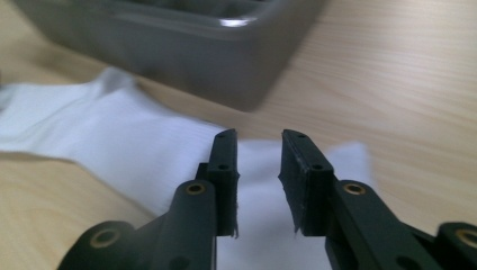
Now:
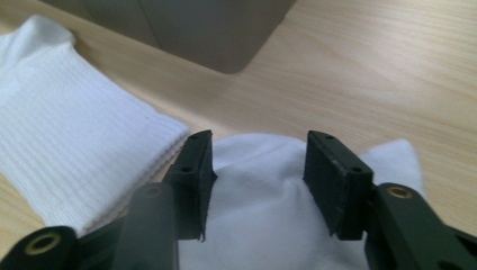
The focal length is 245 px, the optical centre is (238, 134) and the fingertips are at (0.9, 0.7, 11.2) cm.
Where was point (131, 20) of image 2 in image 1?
[173, 75]
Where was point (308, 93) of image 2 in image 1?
[312, 125]
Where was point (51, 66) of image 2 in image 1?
[121, 100]
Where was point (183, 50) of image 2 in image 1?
[211, 94]
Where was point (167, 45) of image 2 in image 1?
[198, 91]
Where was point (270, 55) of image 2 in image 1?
[280, 95]
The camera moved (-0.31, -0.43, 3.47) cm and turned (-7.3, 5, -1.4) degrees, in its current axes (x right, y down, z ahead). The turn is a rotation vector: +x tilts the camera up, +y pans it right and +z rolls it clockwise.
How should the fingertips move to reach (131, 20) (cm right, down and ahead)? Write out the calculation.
In image 1: (173, 75)
Lens distortion: small, but the point shifts too little to triangulate reliably
Depth by eye ≈ 14.7 cm
Right of the camera = (x - centre x) * depth / focal length = (131 - 238) * 14.7 / 245 = -6.4 cm
Down from the camera = (y - centre y) * depth / focal length = (20 - 134) * 14.7 / 245 = -6.8 cm
From the fingertips = (right, down, depth) - fingertips = (-6.4, -6.8, 14.7) - (0.9, 0.7, 11.2) = (-7.3, -7.5, 3.5) cm
Would the fingertips close on that exact spot? no
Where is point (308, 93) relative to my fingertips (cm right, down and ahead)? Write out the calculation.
In image 1: (312, 125)
Lens distortion: small, but the point shifts too little to triangulate reliably
Depth by eye ≈ 14.1 cm
Right of the camera = (x - centre x) * depth / focal length = (308 - 238) * 14.1 / 245 = 4.0 cm
Down from the camera = (y - centre y) * depth / focal length = (93 - 134) * 14.1 / 245 = -2.4 cm
From the fingertips = (right, down, depth) - fingertips = (4.0, -2.4, 14.1) - (0.9, 0.7, 11.2) = (3.1, -3.1, 2.9) cm
Would the fingertips close on that exact spot? no
